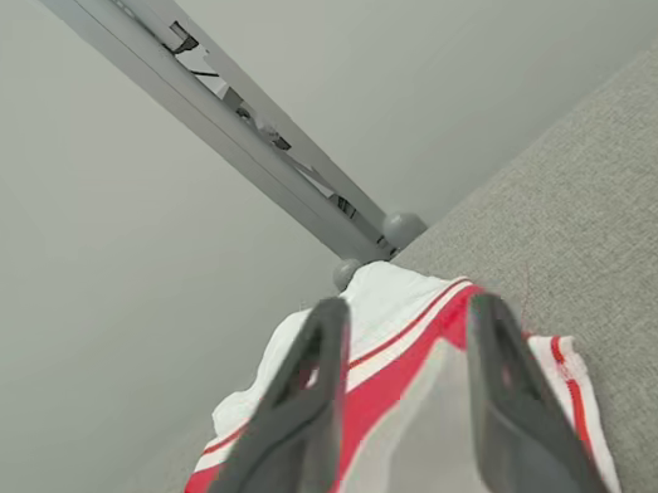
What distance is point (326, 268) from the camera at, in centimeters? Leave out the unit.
63.1
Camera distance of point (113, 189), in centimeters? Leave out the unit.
57.5
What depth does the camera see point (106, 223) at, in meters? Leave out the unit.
0.592
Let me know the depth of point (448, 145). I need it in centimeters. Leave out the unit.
57.1
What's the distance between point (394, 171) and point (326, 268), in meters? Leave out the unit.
0.122
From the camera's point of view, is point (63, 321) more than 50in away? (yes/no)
no
